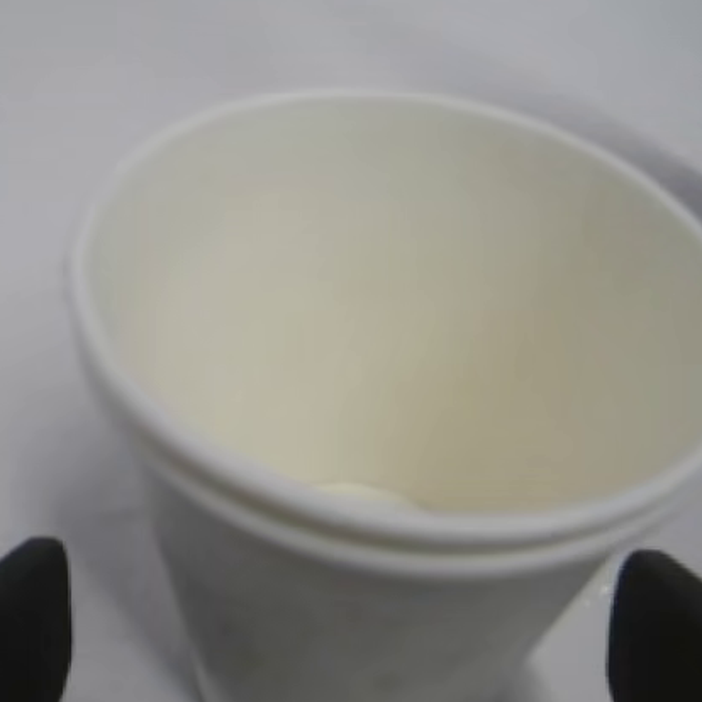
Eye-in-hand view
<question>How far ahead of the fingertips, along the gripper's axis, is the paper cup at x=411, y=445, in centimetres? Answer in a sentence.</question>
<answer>The forward distance from the fingertips along the approach axis to the paper cup at x=411, y=445 is 3 centimetres.</answer>
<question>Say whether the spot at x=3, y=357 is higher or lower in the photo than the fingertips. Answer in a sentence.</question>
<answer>In the photo, the spot at x=3, y=357 appears higher than the fingertips.</answer>
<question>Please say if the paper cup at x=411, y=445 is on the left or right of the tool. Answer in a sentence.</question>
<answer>Relative to the end effector, the paper cup at x=411, y=445 falls on the right.</answer>
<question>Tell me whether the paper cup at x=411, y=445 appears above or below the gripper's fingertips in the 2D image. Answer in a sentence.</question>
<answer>The paper cup at x=411, y=445 appears above the gripper's fingertips in the 2D image.</answer>
